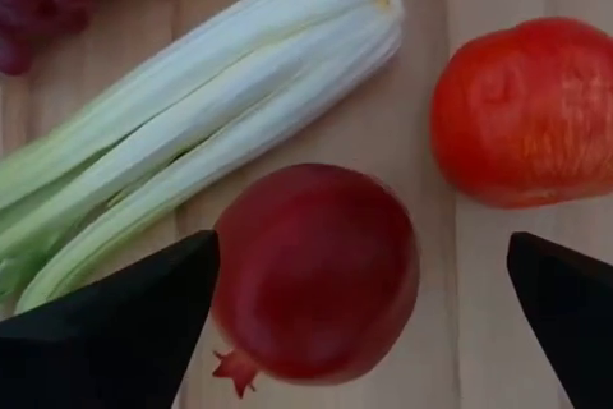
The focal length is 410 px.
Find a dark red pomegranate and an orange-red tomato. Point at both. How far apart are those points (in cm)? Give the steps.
Dark red pomegranate: at (313, 269), depth ≈ 14.1 cm
Orange-red tomato: at (543, 109), depth ≈ 12.9 cm
Gap across the image ≈ 9.0 cm
Depth gap = 14.1 - 12.9 = 1.2 cm
Total distance = sqrt(gap across the image^2 + depth gap^2) = sqrt(9.0^2 + 1.2^2) = 9.1 cm
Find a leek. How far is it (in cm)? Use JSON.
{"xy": [166, 128], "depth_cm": 17.1}
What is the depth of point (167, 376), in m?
0.080
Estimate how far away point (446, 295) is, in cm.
19.7
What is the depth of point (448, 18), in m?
0.204
